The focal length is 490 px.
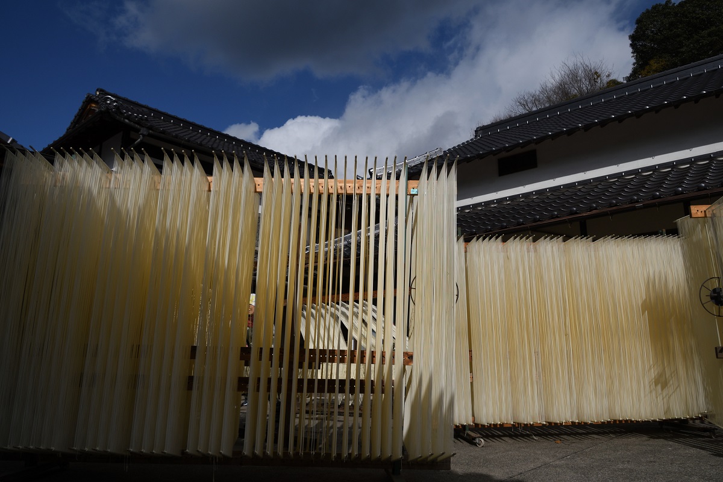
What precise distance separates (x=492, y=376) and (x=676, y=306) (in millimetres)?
2166

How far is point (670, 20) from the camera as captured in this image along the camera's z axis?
21062 millimetres

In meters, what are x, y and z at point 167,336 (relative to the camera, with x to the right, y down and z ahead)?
(-1.32, 0.65, 3.37)

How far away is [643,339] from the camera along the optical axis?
5094 millimetres

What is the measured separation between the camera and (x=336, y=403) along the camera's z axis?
3.27 meters

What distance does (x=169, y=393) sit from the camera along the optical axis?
3.32 metres

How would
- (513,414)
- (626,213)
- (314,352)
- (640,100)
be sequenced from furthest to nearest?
(640,100), (626,213), (513,414), (314,352)

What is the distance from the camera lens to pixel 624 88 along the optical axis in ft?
42.5

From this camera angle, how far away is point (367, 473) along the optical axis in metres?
4.11

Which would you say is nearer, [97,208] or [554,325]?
[97,208]

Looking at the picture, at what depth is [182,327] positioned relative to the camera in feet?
11.1

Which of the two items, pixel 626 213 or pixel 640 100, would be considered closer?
pixel 626 213

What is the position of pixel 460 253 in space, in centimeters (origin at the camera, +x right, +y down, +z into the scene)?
(101, 13, 505)

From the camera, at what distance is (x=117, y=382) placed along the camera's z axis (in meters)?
3.31

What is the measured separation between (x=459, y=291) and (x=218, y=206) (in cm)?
257

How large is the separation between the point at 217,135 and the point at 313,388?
511 inches

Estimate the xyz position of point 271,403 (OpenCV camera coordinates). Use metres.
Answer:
(-0.60, 1.08, 3.27)

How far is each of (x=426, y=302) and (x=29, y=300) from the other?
2818 mm

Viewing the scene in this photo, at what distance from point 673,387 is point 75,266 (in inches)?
222

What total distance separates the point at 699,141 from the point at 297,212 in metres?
8.67

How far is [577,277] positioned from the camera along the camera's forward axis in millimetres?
5098

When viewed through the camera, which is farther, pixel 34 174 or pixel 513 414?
pixel 513 414

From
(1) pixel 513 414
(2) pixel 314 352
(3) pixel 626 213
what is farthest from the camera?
(3) pixel 626 213
